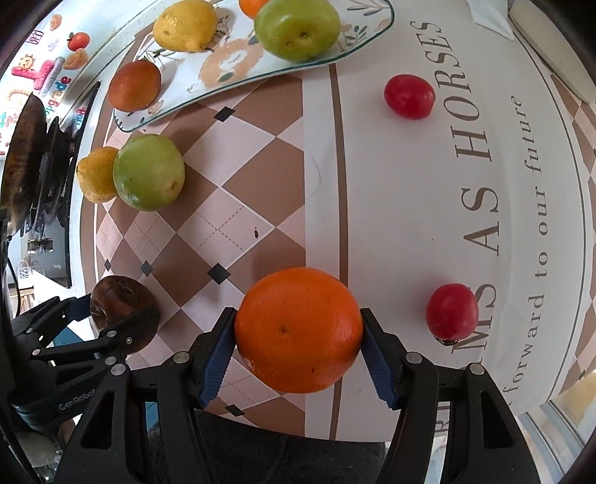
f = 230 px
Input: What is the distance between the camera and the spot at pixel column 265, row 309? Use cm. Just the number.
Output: 9.2
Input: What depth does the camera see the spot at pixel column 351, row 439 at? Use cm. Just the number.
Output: 13.4
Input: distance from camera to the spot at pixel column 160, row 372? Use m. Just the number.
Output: 0.062
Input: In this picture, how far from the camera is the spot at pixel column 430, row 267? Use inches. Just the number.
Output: 4.6
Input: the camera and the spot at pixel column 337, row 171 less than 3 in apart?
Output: No
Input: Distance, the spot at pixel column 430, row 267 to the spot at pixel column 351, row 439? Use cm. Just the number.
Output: 14.5
